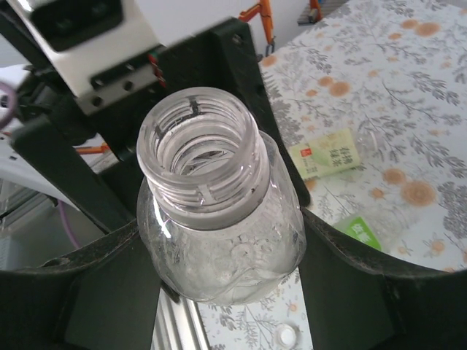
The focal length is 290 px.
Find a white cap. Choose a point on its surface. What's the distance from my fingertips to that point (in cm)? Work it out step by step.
Where the fingertips would meet: pixel (231, 210), depth ≈ 14.9 cm
White cap: pixel (286, 335), depth ≈ 39.0 cm
Ahead = object depth - fingertip depth = 39.0 - 14.9 = 24.1 cm
Right of the fingertips ≈ 7.2 cm
Down from the fingertips ≈ 20.2 cm
Straight-line distance = √(ahead² + right² + down²) = √(24.1² + 7.2² + 20.2²) = 32.3 cm
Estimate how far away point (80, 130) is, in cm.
17.5
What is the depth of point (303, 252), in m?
0.120
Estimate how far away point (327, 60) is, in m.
0.629
